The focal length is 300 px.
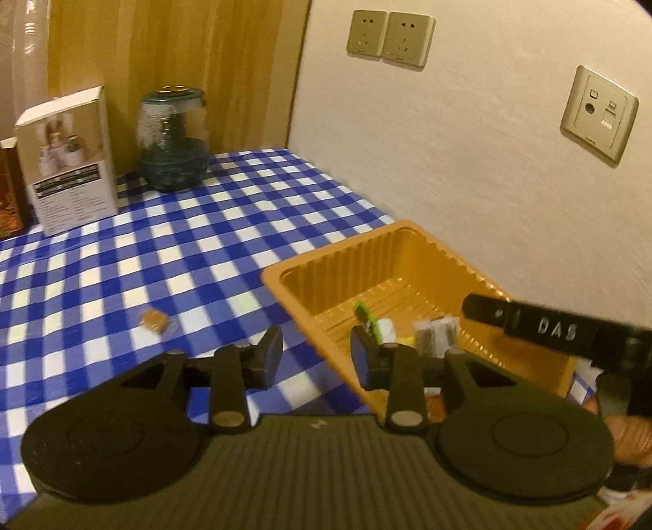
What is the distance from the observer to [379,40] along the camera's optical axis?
0.400 meters

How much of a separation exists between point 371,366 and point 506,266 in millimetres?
358

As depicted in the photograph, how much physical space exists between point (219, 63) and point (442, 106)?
16.13 inches

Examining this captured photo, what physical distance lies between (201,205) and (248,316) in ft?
0.754

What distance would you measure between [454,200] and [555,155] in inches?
6.64

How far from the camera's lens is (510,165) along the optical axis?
0.318m

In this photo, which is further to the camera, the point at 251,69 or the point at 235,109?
the point at 235,109

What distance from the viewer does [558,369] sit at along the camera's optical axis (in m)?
0.221

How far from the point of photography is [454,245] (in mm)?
423

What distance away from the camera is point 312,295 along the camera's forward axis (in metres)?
0.303

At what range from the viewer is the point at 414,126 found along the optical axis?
419mm

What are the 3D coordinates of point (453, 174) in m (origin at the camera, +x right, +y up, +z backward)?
(0.194, 0.118, -0.392)

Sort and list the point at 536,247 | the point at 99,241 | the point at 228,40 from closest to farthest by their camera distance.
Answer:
the point at 536,247 < the point at 99,241 < the point at 228,40

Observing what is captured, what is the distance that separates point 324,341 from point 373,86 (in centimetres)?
43.4

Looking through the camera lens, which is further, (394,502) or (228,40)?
(228,40)

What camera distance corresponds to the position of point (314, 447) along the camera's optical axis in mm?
52

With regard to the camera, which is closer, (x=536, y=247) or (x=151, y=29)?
(x=536, y=247)

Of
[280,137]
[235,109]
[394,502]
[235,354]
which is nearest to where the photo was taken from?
[394,502]

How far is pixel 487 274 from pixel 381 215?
0.201 metres

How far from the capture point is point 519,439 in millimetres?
45

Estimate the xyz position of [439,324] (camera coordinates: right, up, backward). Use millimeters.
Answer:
(125, -69, -288)

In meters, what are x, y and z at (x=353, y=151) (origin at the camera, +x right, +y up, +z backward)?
(0.067, 0.196, -0.537)

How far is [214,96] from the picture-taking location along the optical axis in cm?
51.3
